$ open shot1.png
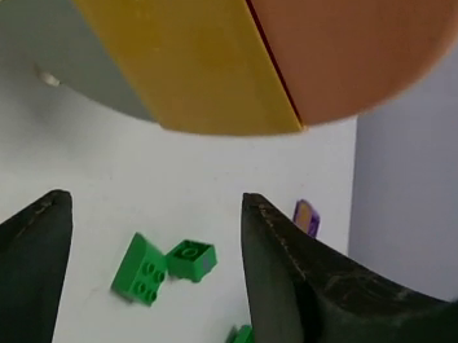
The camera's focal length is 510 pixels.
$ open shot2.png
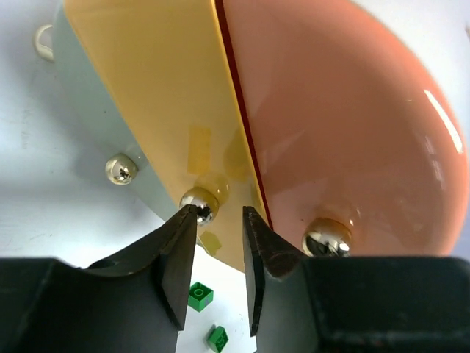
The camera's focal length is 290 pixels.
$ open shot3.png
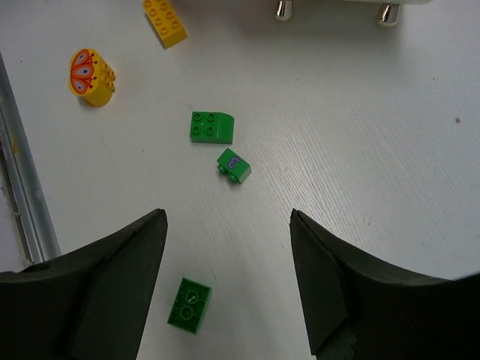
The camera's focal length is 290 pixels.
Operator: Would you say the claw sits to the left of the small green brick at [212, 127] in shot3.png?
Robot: no
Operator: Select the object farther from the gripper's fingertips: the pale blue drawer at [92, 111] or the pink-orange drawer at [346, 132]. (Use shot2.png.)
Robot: the pale blue drawer
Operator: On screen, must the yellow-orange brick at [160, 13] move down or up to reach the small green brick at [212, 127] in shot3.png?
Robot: down
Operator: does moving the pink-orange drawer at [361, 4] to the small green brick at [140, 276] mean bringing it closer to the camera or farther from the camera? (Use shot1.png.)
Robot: farther
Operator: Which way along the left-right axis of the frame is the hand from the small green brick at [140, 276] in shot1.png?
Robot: right
